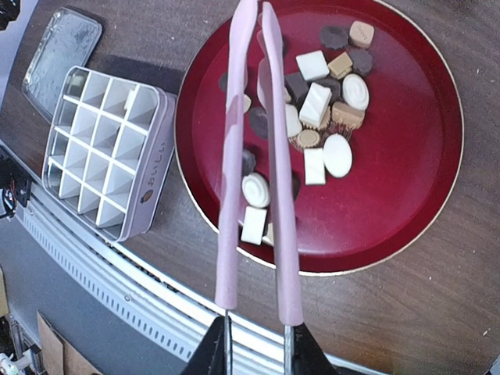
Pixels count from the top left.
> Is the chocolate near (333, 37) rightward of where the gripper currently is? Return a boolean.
True
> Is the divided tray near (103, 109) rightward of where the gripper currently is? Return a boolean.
False
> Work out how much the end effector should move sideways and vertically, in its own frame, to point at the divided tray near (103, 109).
180 mm left; 61 mm up
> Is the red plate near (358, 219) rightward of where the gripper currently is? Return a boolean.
True
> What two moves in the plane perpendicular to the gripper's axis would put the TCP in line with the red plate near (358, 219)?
105 mm right; 48 mm down
